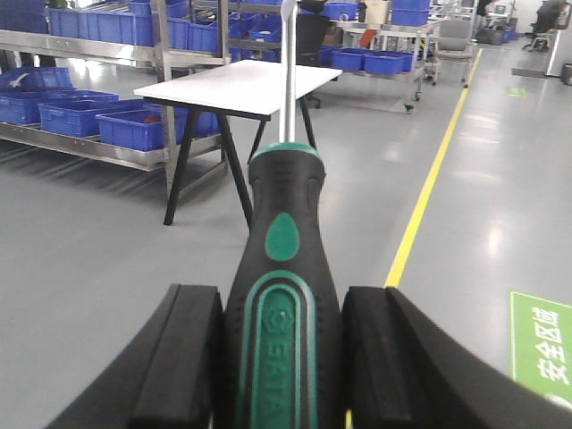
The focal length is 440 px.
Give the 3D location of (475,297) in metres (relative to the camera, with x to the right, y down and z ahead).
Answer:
(0.816, 0.419, 1.912)

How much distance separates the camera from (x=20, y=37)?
227.7 centimetres

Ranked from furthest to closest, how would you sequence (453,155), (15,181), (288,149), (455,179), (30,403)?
(453,155) > (455,179) > (15,181) > (30,403) > (288,149)

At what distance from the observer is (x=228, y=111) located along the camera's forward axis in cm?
186.7

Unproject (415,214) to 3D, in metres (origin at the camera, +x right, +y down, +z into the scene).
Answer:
(0.760, 0.083, 2.586)

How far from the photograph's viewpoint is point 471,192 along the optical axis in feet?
9.594

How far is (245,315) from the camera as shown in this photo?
98mm

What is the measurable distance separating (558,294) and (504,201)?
3.176ft

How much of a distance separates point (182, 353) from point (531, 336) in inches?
76.83

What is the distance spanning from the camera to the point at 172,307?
0.315ft

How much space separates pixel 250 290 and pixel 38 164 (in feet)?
11.067

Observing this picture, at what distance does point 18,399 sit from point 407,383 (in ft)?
5.369

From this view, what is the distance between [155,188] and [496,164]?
8.294ft

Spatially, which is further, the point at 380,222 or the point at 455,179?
the point at 455,179

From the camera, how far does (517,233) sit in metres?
2.442

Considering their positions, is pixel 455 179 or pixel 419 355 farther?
pixel 455 179

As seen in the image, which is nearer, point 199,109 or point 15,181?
point 199,109

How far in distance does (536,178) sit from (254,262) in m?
3.621

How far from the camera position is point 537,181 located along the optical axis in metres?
3.155

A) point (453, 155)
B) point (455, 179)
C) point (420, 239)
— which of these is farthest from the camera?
point (453, 155)

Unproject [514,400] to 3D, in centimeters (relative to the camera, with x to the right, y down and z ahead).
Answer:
(3.5, 3.0, 6.7)

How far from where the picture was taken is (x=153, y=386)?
7.3 centimetres

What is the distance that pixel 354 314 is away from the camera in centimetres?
10.0
